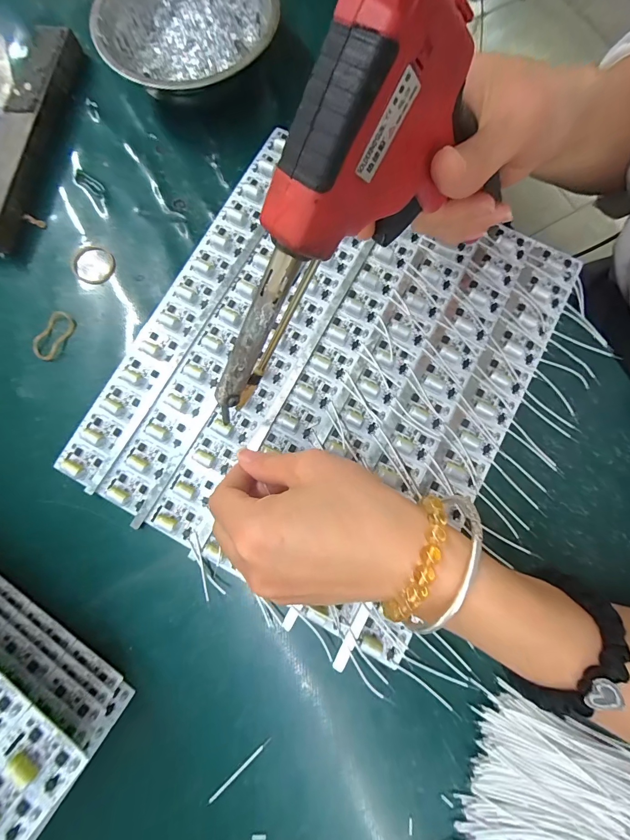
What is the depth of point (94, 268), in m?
0.259
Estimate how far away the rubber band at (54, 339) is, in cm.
25.2
